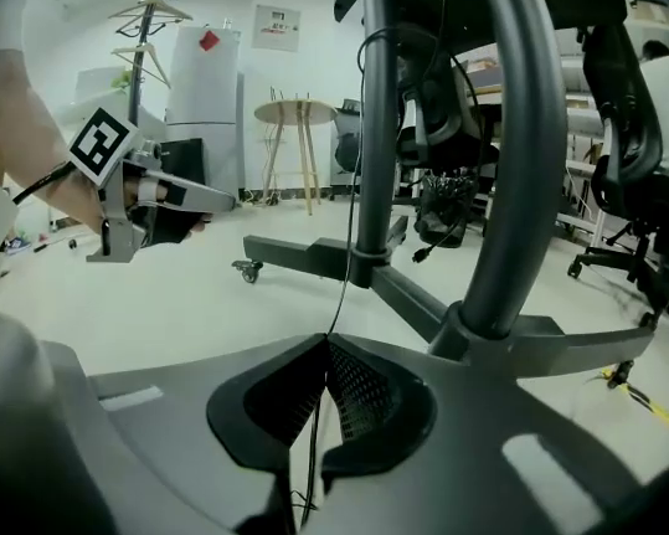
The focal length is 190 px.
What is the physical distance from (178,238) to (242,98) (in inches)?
74.89

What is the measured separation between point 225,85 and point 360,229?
5.357 feet

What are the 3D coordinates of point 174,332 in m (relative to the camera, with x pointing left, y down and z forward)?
(0.299, 0.131, 0.284)

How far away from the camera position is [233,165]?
1.219 meters

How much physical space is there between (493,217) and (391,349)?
12.3cm

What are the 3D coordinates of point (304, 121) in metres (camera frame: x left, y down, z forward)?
(0.213, -1.067, 1.116)

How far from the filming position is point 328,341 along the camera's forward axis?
0.103 metres

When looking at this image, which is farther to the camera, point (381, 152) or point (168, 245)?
point (168, 245)

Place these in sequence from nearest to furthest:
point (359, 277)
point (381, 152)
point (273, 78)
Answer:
point (381, 152), point (359, 277), point (273, 78)

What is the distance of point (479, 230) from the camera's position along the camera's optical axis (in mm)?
980

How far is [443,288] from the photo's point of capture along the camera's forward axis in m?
0.445

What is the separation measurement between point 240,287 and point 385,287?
1.139ft

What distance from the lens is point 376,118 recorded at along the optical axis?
0.200m

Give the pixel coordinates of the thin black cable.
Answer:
(349, 260)

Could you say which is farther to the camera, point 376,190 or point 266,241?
point 266,241

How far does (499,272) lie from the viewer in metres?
0.117

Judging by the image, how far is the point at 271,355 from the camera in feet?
0.269

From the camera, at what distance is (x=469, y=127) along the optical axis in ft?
2.033
